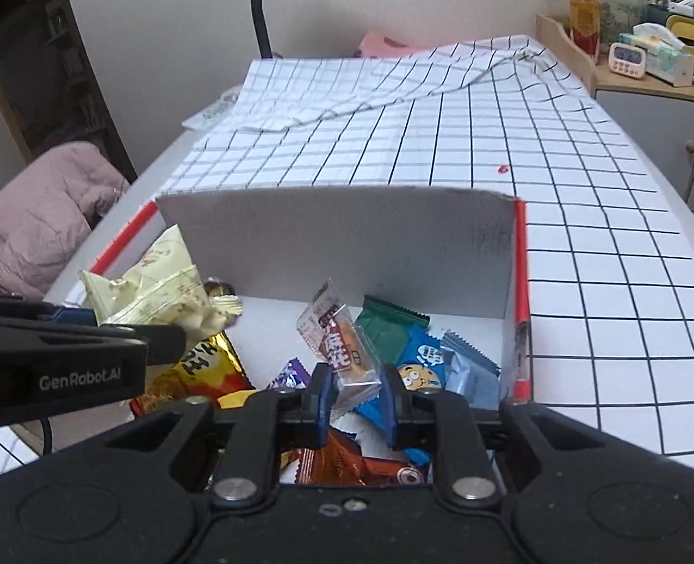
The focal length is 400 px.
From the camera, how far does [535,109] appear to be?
0.547m

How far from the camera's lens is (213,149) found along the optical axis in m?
0.624

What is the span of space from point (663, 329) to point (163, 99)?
1254 millimetres

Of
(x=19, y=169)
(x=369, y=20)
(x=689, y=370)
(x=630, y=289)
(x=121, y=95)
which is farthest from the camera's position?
(x=19, y=169)

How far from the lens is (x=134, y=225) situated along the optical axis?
0.285 metres

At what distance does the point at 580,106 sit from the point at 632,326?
1.464 feet

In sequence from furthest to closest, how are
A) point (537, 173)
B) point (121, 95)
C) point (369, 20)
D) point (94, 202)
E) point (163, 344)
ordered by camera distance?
point (121, 95) > point (94, 202) > point (369, 20) > point (537, 173) > point (163, 344)

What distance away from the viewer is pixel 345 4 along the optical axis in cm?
81.5

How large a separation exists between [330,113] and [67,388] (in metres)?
0.624

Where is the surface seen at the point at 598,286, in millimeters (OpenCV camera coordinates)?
(209, 5, 291)

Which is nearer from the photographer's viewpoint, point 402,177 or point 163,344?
point 163,344

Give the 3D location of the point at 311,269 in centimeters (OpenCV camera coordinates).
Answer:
(-2.7, -1.0, 31.0)

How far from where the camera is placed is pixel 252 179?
1.722 feet

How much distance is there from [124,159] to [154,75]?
0.359 metres

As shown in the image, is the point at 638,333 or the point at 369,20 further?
the point at 369,20

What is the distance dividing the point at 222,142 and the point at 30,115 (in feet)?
10.597

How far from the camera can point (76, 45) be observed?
2.108 metres

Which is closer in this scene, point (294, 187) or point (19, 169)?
point (294, 187)

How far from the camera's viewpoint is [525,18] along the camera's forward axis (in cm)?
75.0

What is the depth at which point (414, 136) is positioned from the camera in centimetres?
53.2

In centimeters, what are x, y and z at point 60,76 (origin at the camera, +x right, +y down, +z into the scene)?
(-244.2, -171.9, 246.2)

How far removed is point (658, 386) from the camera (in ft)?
0.711

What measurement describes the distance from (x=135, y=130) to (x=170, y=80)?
235mm
